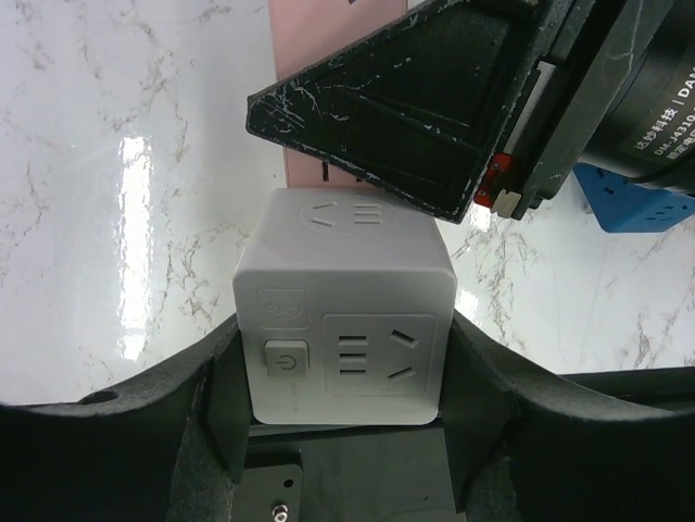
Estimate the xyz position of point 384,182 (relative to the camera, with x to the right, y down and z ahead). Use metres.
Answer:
(0.010, -0.026, 0.138)

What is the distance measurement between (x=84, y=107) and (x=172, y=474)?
0.199m

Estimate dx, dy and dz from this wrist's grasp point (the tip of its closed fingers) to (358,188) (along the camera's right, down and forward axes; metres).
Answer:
(0.004, -0.045, 0.006)

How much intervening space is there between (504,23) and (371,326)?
0.283 ft

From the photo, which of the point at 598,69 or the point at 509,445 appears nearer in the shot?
the point at 509,445

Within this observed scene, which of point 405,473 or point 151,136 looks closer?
point 151,136

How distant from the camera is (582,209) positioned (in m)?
0.317

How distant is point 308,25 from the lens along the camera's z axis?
13.5cm

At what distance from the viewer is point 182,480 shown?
0.079 m

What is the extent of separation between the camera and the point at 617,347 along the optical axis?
0.363m

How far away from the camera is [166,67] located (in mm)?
212

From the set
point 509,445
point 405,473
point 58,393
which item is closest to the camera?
point 509,445

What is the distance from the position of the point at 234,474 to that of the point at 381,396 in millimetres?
45

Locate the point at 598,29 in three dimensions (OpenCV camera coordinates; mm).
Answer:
(61, -57, 104)

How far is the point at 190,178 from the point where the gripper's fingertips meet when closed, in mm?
132

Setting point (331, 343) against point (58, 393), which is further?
point (58, 393)

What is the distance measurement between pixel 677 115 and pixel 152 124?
0.717 ft

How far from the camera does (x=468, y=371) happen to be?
106 mm

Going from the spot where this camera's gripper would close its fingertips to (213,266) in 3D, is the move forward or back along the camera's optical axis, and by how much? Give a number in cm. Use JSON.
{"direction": "forward", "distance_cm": 9.2}

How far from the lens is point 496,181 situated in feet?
0.442

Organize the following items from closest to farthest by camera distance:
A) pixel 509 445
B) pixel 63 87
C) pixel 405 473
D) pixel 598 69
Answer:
pixel 509 445, pixel 598 69, pixel 63 87, pixel 405 473

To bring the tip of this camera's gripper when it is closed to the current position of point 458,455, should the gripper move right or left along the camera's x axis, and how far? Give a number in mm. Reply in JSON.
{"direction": "right", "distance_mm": 31}

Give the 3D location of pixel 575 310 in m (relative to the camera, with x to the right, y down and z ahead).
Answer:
(0.177, 0.038, 0.337)

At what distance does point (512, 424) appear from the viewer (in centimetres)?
7.7

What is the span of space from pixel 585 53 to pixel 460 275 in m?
0.199

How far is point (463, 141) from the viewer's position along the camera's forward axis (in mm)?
124

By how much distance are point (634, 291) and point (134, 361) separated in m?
0.380
